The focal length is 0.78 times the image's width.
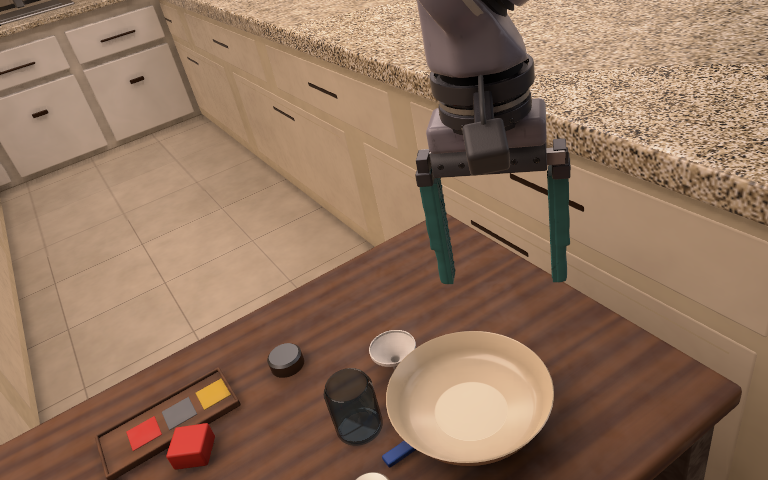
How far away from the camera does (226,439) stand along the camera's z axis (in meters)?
0.939

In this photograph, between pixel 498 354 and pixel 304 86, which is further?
pixel 304 86

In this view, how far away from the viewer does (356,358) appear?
103.1cm

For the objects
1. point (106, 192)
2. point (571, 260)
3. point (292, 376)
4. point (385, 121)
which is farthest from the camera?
point (106, 192)

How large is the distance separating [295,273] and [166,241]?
874 millimetres

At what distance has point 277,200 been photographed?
3277mm

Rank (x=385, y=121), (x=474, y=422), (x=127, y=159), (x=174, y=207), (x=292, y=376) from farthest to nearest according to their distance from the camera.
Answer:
1. (x=127, y=159)
2. (x=174, y=207)
3. (x=385, y=121)
4. (x=292, y=376)
5. (x=474, y=422)

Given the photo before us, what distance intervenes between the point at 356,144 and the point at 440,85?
2015 millimetres

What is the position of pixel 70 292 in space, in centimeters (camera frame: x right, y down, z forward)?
(-151.3, 25.3, 290.4)

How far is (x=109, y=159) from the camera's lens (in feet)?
13.859

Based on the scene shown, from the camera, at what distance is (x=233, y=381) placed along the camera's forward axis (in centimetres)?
104.0

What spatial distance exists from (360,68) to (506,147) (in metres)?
1.747

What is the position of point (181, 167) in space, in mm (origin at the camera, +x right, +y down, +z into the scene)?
(-1306, -468, 3880)

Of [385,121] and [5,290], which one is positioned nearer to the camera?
[385,121]

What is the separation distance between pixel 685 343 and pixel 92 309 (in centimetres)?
245.5

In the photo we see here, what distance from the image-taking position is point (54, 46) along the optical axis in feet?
12.786

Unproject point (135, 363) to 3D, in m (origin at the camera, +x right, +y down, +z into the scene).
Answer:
(-0.987, 0.490, 2.389)

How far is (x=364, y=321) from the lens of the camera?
1.104 meters

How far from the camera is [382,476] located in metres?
0.801

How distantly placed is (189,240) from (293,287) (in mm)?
811

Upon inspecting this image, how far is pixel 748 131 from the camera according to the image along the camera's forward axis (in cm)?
112.9

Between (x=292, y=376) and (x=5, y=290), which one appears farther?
(x=5, y=290)

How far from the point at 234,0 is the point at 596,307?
2.710 m
